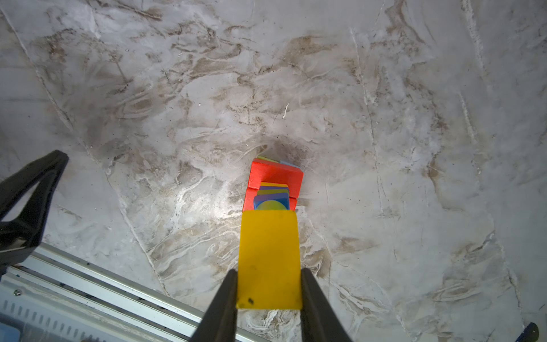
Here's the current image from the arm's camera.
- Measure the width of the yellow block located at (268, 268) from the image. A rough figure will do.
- about 29 mm
